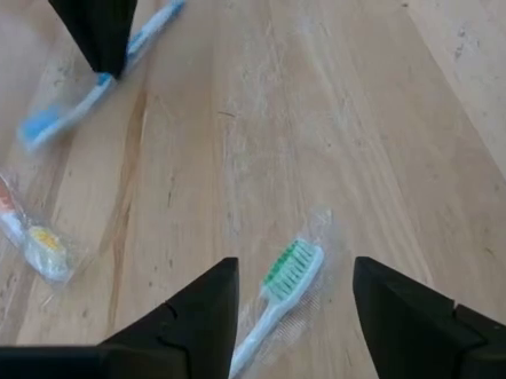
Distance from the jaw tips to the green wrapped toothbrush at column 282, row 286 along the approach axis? 3.7cm
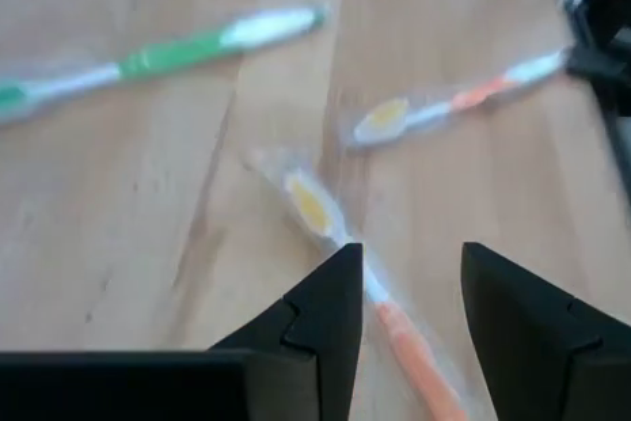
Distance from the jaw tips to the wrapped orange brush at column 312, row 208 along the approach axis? 7.9cm
